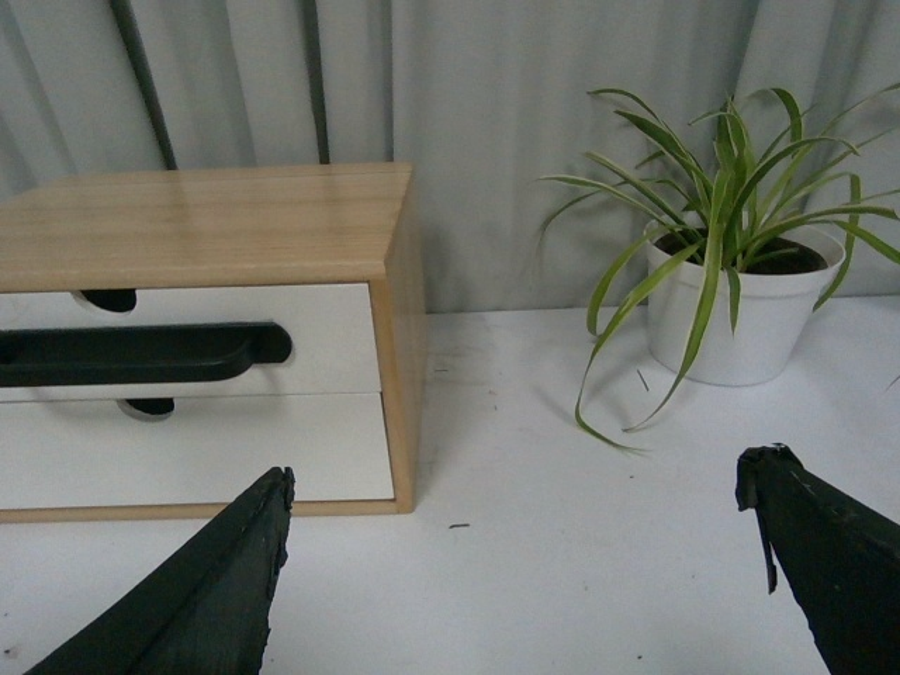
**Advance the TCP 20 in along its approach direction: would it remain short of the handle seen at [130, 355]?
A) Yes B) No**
B)

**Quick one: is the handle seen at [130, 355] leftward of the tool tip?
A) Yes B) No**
A)

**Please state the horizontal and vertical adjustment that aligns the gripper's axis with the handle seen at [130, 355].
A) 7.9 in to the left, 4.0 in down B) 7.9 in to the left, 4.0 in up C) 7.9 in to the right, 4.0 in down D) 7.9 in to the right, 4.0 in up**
A)

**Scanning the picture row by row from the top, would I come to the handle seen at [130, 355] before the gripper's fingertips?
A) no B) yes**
B)

